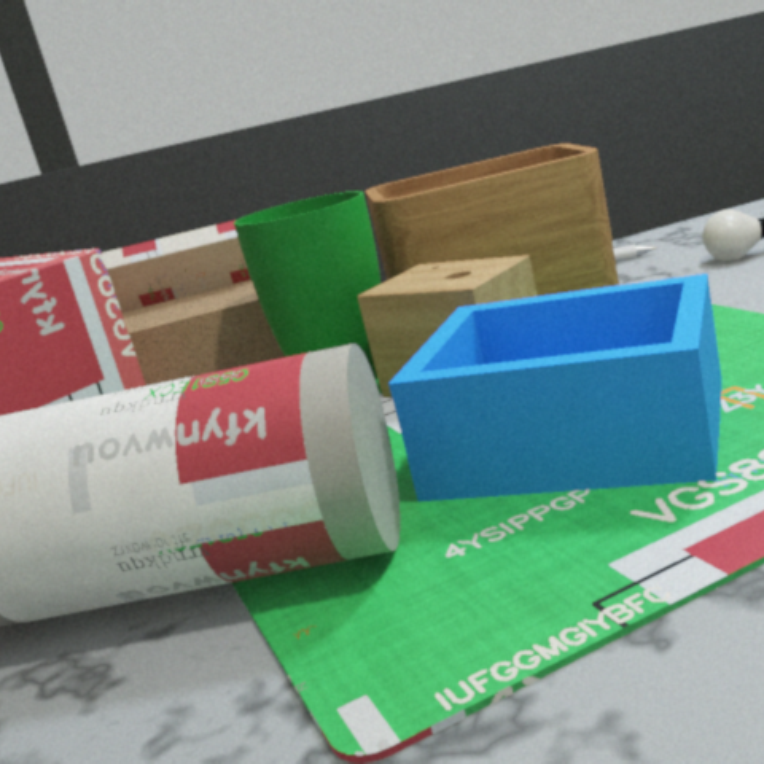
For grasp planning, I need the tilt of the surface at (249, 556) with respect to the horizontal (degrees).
62
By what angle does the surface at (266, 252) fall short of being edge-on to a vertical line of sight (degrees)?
1
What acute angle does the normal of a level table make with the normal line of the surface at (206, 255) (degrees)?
53
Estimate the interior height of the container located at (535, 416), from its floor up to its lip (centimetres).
3.8
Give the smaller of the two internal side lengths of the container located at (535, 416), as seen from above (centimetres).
7.6
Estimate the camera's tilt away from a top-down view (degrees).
73
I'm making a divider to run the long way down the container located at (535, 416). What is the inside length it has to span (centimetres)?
9.0
